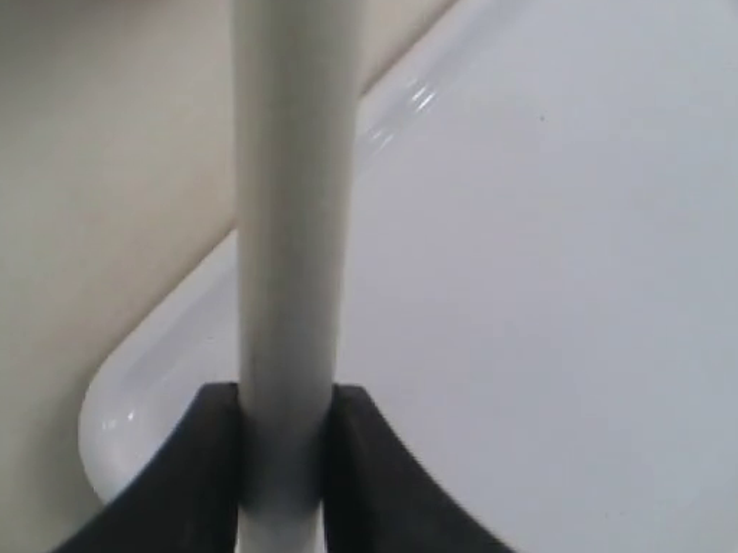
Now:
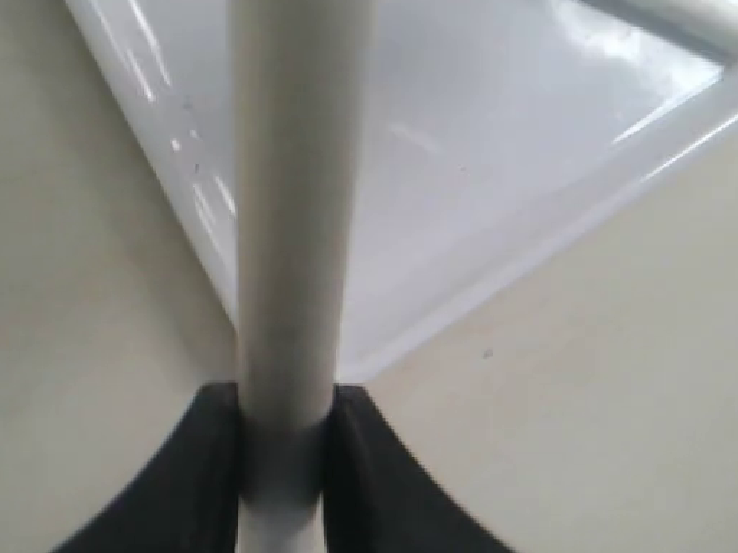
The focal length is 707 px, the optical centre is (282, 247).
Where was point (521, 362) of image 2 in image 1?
out of view
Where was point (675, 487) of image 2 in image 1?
out of view
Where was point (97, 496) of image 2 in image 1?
out of view
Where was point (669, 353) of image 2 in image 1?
out of view
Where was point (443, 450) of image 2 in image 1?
out of view
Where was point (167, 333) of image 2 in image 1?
out of view
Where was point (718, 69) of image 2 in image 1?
out of view
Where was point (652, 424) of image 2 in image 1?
out of view
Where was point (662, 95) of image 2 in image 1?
out of view
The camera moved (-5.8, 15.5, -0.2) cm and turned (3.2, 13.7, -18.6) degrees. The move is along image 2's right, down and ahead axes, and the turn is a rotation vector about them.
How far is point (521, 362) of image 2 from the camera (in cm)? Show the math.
Same point in image 1: out of view, so can't triangulate
Depth ≈ 26.9 cm
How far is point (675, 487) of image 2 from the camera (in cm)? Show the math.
Same point in image 1: out of view, so can't triangulate
Depth ≈ 31.1 cm
